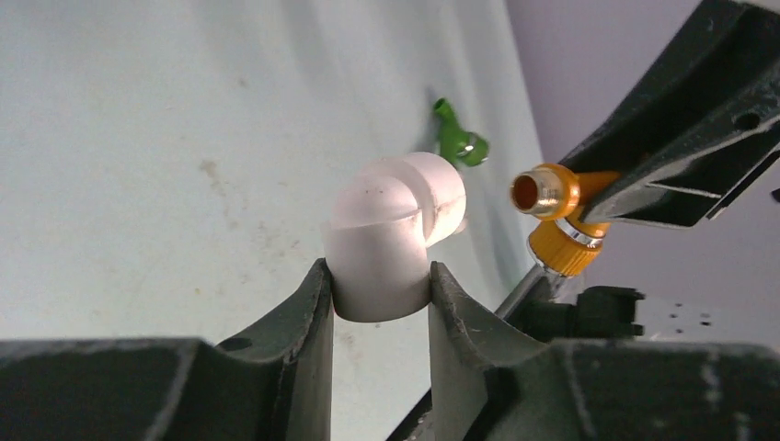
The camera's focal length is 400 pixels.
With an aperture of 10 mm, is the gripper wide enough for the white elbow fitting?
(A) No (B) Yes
A
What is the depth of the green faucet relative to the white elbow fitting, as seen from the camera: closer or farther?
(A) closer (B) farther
B
